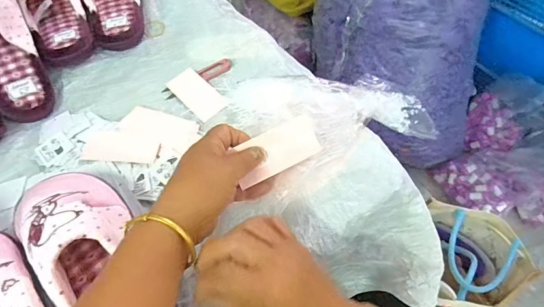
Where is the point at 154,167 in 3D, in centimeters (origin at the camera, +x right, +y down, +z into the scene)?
(-14.1, 1.7, 47.0)

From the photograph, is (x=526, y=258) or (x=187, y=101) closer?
(x=187, y=101)

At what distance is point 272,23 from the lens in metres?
1.147

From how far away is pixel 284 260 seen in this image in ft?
1.041

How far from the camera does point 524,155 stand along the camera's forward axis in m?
0.928

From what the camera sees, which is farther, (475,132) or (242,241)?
(475,132)

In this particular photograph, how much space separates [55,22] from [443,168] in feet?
3.033

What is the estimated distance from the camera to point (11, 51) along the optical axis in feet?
1.762

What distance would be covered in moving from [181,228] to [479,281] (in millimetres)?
722

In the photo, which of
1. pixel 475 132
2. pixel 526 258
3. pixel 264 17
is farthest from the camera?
pixel 264 17

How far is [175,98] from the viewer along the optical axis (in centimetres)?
54.2

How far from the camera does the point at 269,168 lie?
1.339ft

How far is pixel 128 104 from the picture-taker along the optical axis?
54.0cm

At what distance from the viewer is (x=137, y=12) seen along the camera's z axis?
614 millimetres

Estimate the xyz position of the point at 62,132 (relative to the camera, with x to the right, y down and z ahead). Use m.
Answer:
(-0.272, -0.028, 0.508)

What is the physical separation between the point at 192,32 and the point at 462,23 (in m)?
0.577

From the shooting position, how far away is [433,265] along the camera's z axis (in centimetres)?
54.9

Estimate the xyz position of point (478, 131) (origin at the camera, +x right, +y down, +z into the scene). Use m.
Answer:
(0.539, -0.057, 1.023)

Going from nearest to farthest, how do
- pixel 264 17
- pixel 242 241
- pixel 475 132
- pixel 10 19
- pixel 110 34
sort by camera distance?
1. pixel 242 241
2. pixel 10 19
3. pixel 110 34
4. pixel 475 132
5. pixel 264 17

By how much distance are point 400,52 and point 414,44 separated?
0.110 ft

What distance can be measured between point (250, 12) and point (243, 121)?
0.738 m

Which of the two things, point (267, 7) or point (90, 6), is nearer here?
point (90, 6)

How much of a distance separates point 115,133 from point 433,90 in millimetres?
699
